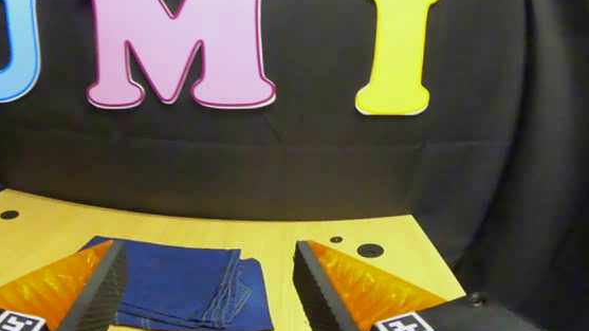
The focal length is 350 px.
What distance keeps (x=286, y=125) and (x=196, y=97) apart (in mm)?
174

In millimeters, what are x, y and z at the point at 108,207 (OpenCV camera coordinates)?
(-426, 132, 715)

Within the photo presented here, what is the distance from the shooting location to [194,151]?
0.630m

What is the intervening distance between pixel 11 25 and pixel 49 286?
0.671 meters

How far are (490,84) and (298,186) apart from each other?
1.664 ft

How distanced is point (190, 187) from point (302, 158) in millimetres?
239

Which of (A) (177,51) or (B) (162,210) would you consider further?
(B) (162,210)

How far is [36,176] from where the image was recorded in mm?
642

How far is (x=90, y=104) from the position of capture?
0.544 meters

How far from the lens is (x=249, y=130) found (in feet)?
2.031

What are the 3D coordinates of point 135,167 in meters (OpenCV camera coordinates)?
(-0.319, 0.014, 0.641)

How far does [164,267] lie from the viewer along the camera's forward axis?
52.3 cm

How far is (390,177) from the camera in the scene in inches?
28.59

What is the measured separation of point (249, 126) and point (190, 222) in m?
0.290

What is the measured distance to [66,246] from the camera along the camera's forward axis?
552 mm

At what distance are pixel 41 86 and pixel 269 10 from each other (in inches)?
18.62

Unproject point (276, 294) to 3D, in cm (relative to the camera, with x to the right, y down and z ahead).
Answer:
(-1.6, 24.3, 53.1)

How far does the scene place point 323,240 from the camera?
0.697 metres

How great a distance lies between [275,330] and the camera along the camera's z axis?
445 mm
